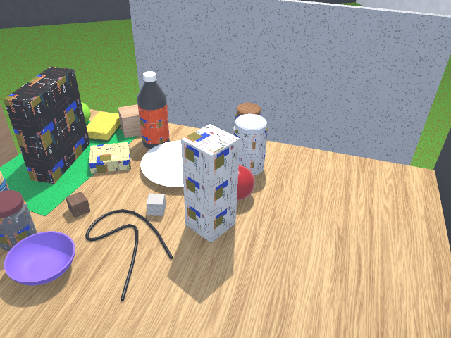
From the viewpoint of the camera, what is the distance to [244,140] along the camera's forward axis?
0.870m

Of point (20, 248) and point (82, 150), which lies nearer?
point (20, 248)

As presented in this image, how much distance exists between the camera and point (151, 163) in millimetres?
945

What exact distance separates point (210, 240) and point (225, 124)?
747 mm

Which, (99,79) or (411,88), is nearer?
(411,88)

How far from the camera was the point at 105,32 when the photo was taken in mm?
3693

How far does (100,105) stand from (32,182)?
5.840 feet

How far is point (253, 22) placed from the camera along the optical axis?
121.1 centimetres

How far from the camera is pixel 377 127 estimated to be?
1288 millimetres

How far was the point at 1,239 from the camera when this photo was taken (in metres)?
0.714

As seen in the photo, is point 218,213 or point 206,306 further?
point 218,213

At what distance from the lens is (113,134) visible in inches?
41.48

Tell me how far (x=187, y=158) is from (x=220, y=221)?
0.145m

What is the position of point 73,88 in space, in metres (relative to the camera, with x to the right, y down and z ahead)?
(-0.342, -0.182, 0.911)

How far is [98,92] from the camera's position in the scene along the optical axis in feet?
8.966

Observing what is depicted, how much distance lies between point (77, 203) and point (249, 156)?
0.368m

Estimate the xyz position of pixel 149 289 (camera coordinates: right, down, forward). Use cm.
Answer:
(-12.9, 20.2, 68.0)
